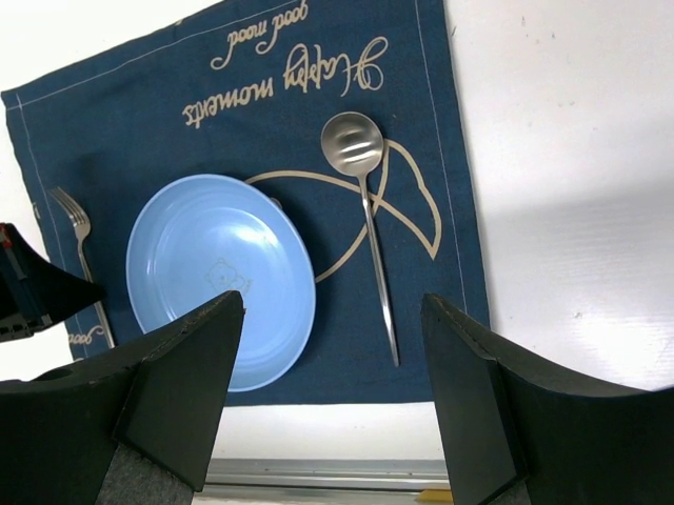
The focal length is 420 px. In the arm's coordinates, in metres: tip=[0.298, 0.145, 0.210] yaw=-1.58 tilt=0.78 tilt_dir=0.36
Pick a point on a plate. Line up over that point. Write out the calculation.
Plate: pixel (209, 236)
Going straight down, the gripper lands at: (424, 238)
Offset right in the image ≈ -0.201 m
Offset up in the image ≈ -0.005 m
Image right, in the arm's axes = (cos(yaw), sin(yaw)) = (cos(-1.58), sin(-1.58)) = (-0.009, -1.000)
Image up, in the arm's axes = (-sin(yaw), cos(yaw)) = (1.000, -0.009)
Move = offset right * image right + offset up * image up = -0.201 * (-0.009, -1.000) + (-0.005) * (1.000, -0.009) = (-0.003, 0.201) m
Target = tip + move = (0.298, 0.145) + (-0.003, 0.201) = (0.295, 0.346) m
Distance to move = sqrt((-0.003)^2 + 0.201^2) = 0.201 m
Lined up already (within 0.02 m)? 0.201 >= 0.02, so no
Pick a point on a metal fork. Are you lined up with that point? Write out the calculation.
Metal fork: pixel (80, 221)
Going straight down, the gripper lands at: (424, 238)
Offset right in the image ≈ -0.367 m
Offset up in the image ≈ 0.005 m
Image right, in the arm's axes = (cos(yaw), sin(yaw)) = (cos(-1.58), sin(-1.58)) = (-0.009, -1.000)
Image up, in the arm's axes = (-sin(yaw), cos(yaw)) = (1.000, -0.009)
Move = offset right * image right + offset up * image up = -0.367 * (-0.009, -1.000) + 0.005 * (1.000, -0.009) = (0.008, 0.367) m
Target = tip + move = (0.298, 0.145) + (0.008, 0.367) = (0.306, 0.512) m
Distance to move = sqrt(0.008^2 + 0.367^2) = 0.367 m
Lined up (within 0.02 m)? 0.367 >= 0.02, so no
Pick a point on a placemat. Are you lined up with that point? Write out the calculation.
Placemat: pixel (230, 92)
Going straight down, the gripper lands at: (424, 238)
Offset right in the image ≈ -0.171 m
Offset up in the image ≈ 0.123 m
Image right, in the arm's axes = (cos(yaw), sin(yaw)) = (cos(-1.58), sin(-1.58)) = (-0.009, -1.000)
Image up, in the arm's axes = (-sin(yaw), cos(yaw)) = (1.000, -0.009)
Move = offset right * image right + offset up * image up = -0.171 * (-0.009, -1.000) + 0.123 * (1.000, -0.009) = (0.125, 0.170) m
Target = tip + move = (0.298, 0.145) + (0.125, 0.170) = (0.423, 0.315) m
Distance to move = sqrt(0.125^2 + 0.170^2) = 0.211 m
Lined up (within 0.02 m)? 0.211 >= 0.02, so no
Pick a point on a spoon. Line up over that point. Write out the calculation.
Spoon: pixel (352, 141)
Going straight down, the gripper lands at: (424, 238)
Offset right in the image ≈ -0.054 m
Offset up in the image ≈ 0.076 m
Image right, in the arm's axes = (cos(yaw), sin(yaw)) = (cos(-1.58), sin(-1.58)) = (-0.009, -1.000)
Image up, in the arm's axes = (-sin(yaw), cos(yaw)) = (1.000, -0.009)
Move = offset right * image right + offset up * image up = -0.054 * (-0.009, -1.000) + 0.076 * (1.000, -0.009) = (0.076, 0.053) m
Target = tip + move = (0.298, 0.145) + (0.076, 0.053) = (0.374, 0.198) m
Distance to move = sqrt(0.076^2 + 0.053^2) = 0.093 m
Lined up already (within 0.02 m)? 0.093 >= 0.02, so no
